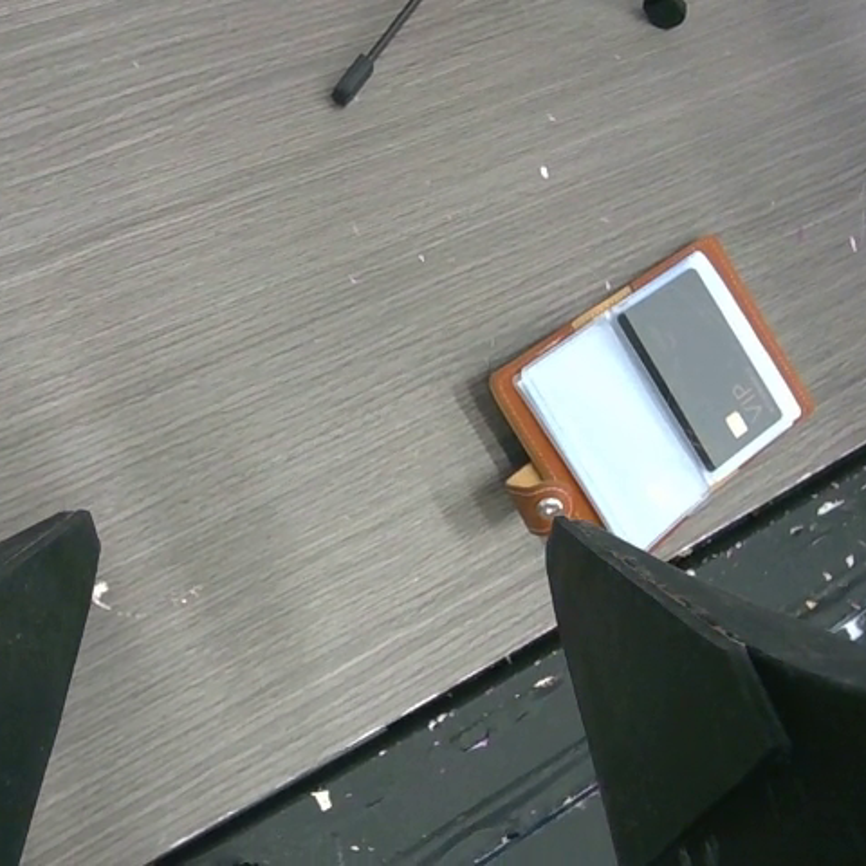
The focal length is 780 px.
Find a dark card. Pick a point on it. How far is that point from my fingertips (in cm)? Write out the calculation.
Where the fingertips would meet: at (316, 531), depth: about 14.9 cm
Dark card: at (675, 329), depth: about 36.3 cm
Forward = object depth - fingertip depth = 36.3 - 14.9 = 21.4 cm
Right of the fingertips: about 16.3 cm
Down from the fingertips: about -6.8 cm
Straight-line distance = sqrt(forward^2 + right^2 + down^2) = sqrt(21.4^2 + 16.3^2 + (-6.8)^2) = 27.7 cm
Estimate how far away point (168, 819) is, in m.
0.288
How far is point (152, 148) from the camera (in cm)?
32.3
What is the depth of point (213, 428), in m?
0.313
